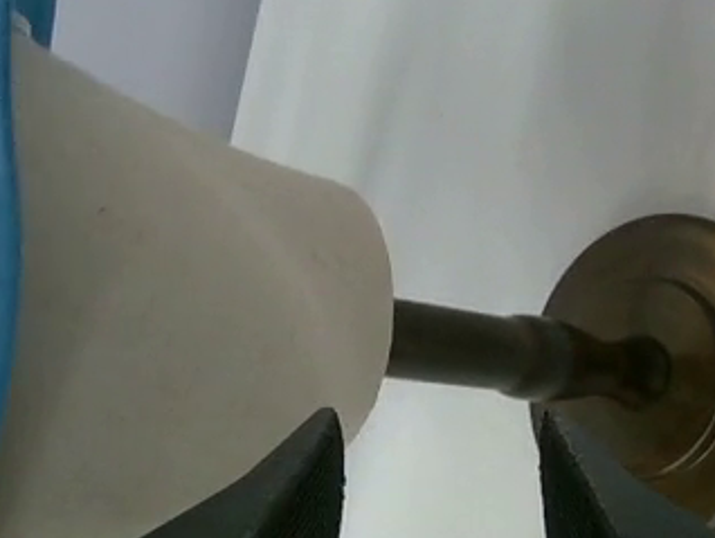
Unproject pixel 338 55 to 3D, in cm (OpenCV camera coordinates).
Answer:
(-1.3, -16.7, 70.5)

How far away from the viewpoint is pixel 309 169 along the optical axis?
71.1 centimetres

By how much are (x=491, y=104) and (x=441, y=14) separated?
9.5 centimetres

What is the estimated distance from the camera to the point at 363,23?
26.94 inches

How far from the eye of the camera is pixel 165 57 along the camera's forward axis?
902 millimetres

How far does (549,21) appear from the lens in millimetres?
514

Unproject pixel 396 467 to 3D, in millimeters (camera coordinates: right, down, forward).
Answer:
(26, 127, 559)

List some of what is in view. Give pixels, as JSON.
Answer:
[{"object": "cream head form", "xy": [172, 314]}]

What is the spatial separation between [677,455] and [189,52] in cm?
69.4

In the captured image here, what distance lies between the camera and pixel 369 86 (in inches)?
25.99

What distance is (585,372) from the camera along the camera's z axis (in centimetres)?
37.6

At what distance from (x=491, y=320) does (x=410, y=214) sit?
24.6 centimetres

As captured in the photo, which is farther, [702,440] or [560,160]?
[560,160]

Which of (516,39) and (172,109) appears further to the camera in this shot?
(172,109)

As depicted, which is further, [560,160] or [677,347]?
[560,160]

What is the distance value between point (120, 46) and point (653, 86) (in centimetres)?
58.5

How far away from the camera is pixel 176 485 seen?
180mm

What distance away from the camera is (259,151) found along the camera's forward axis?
0.787m
